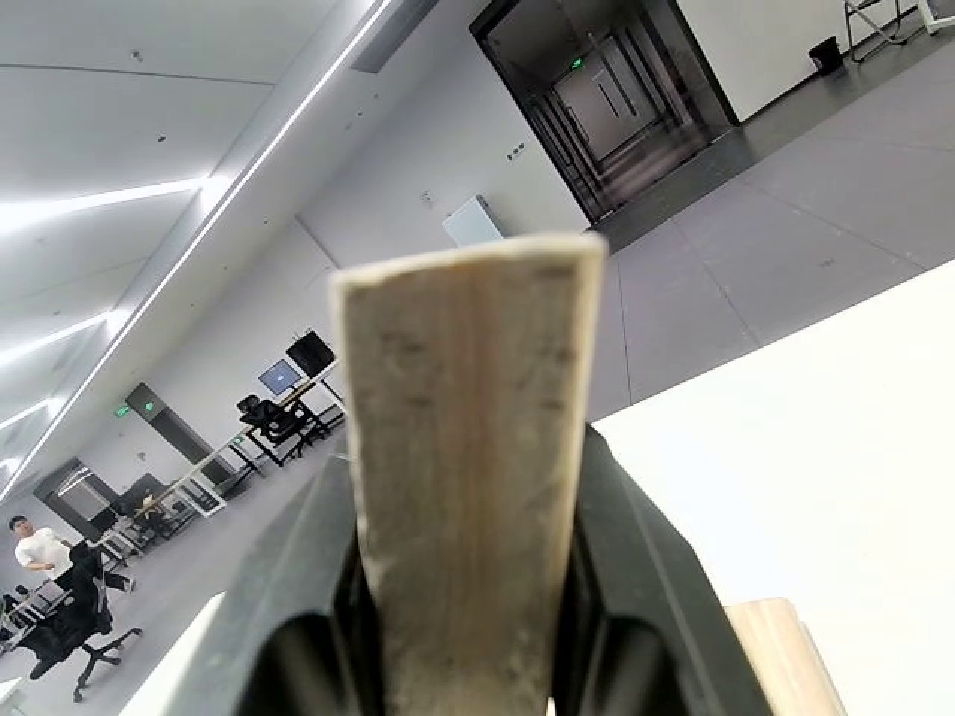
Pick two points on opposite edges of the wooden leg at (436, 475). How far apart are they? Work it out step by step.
Physical size ≈ 2.7 cm
Edges: (352, 475), (578, 475)
Apparent size = 578 - 352 = 226 px
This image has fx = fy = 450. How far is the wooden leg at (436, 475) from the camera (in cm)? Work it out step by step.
Distance from the camera = focal length * physical size / apparent size = 450 * 2.7 / 226 = 5.4 cm
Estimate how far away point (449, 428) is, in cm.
5.3
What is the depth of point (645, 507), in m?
0.060
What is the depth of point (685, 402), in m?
0.402
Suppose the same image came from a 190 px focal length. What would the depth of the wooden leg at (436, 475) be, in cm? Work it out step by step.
Distance from the camera = focal length * physical size / apparent size = 190 * 2.7 / 226 = 2.3 cm
